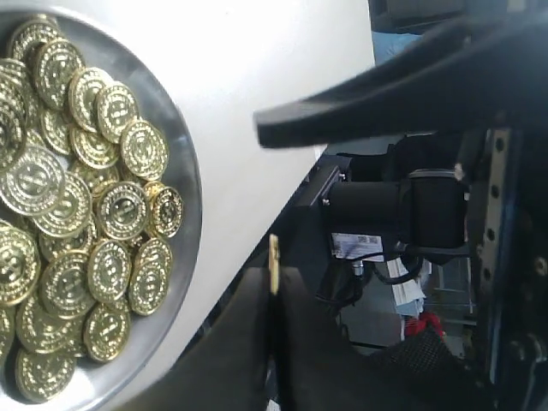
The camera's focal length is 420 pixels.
Measured side to side, is the coin at 115,102 larger than 40 mm?
Answer:
No
How far does the plate at 94,384 sit from the coin at 115,102, in mm? Just the number.
Answer:
159
